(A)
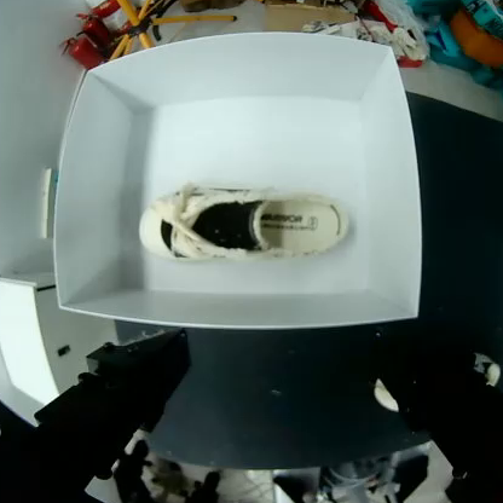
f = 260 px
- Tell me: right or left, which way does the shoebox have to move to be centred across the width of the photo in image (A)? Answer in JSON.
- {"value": "right"}
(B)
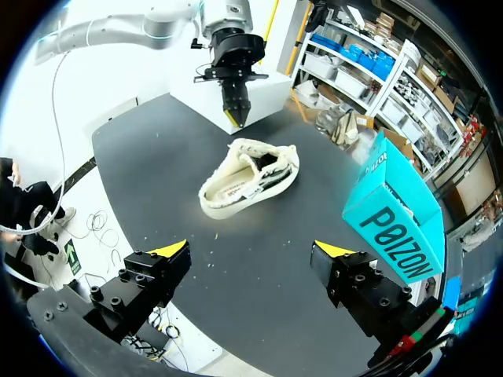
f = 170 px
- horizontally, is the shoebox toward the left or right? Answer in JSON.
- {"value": "right"}
